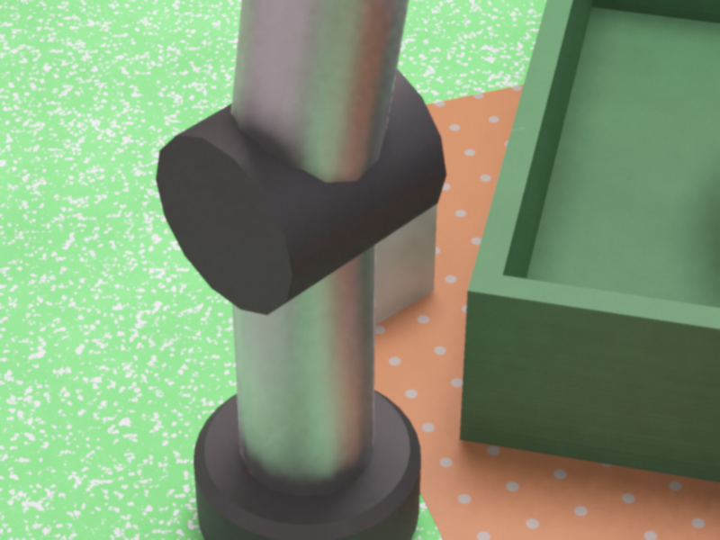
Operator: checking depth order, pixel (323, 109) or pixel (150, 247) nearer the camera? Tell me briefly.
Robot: In the comparison between pixel (323, 109) and pixel (150, 247), the closer to the camera is pixel (323, 109).
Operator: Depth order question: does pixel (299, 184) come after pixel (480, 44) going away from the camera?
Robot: No.
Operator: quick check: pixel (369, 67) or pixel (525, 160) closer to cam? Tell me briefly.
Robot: For pixel (369, 67) versus pixel (525, 160), closer to the camera is pixel (369, 67).
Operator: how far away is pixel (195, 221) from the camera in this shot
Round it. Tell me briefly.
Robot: From where the picture was taken, pixel (195, 221) is about 59 centimetres away.
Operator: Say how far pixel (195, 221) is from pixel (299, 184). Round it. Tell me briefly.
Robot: Pixel (299, 184) lies at a distance from pixel (195, 221) of about 4 centimetres.
